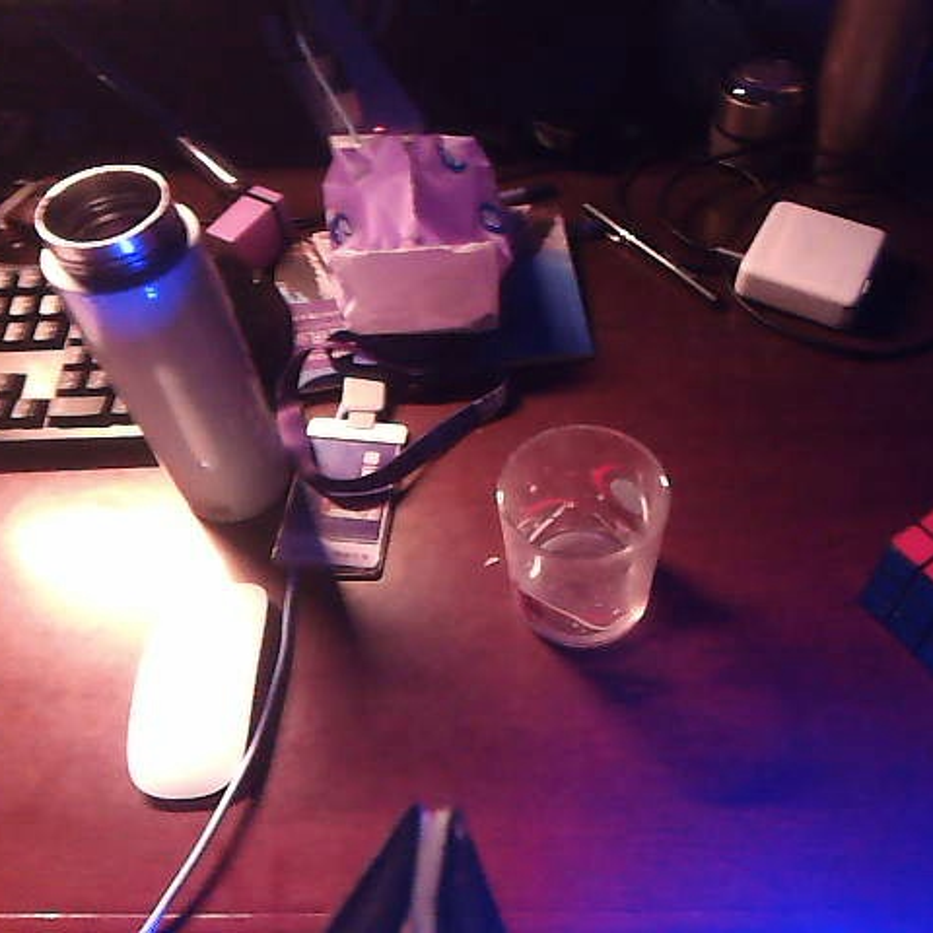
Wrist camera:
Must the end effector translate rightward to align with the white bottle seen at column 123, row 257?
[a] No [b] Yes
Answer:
[a] No
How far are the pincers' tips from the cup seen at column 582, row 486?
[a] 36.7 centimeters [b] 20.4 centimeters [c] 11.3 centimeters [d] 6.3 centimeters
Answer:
[a] 36.7 centimeters
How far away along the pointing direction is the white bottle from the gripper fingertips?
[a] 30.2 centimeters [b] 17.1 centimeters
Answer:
[a] 30.2 centimeters
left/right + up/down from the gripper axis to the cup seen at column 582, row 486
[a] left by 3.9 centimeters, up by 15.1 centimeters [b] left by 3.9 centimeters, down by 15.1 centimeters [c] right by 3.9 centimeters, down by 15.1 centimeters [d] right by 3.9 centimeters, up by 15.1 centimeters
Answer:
[c] right by 3.9 centimeters, down by 15.1 centimeters
